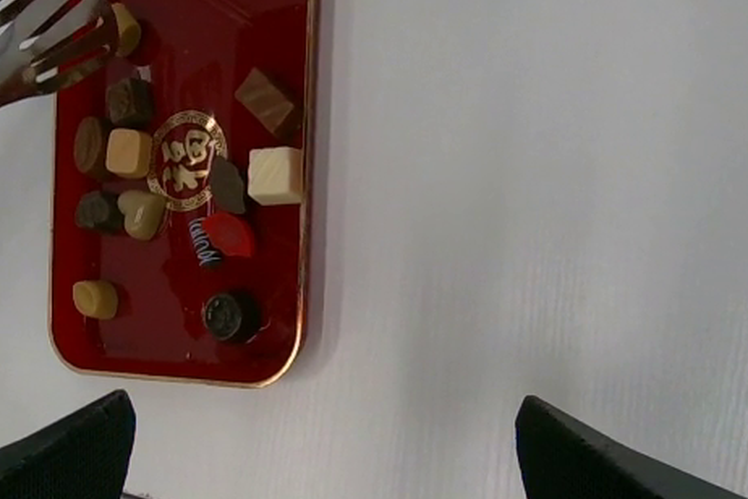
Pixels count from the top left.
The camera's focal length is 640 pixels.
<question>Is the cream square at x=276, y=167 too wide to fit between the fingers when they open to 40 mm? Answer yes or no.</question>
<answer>no</answer>
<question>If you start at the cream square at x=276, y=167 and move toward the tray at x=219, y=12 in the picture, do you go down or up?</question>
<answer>up</answer>
